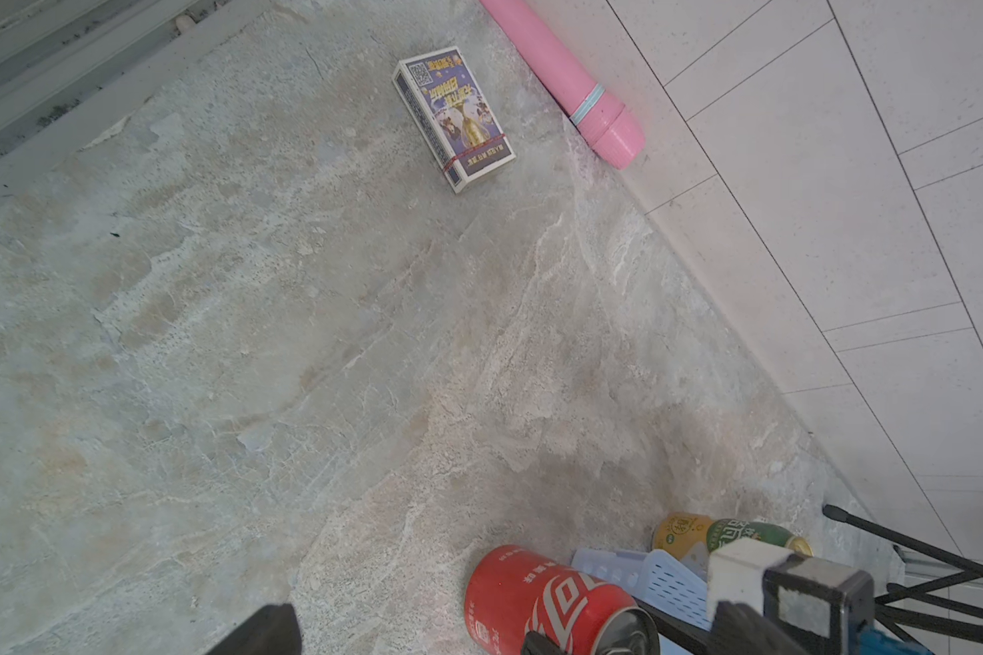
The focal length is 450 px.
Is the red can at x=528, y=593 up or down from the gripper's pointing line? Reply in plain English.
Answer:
In the end effector's frame, the vertical direction toward the red can at x=528, y=593 is down.
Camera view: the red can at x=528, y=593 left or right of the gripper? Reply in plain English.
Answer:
In this image, the red can at x=528, y=593 sits on the gripper's right.
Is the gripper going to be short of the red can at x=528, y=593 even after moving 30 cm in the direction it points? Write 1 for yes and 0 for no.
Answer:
0
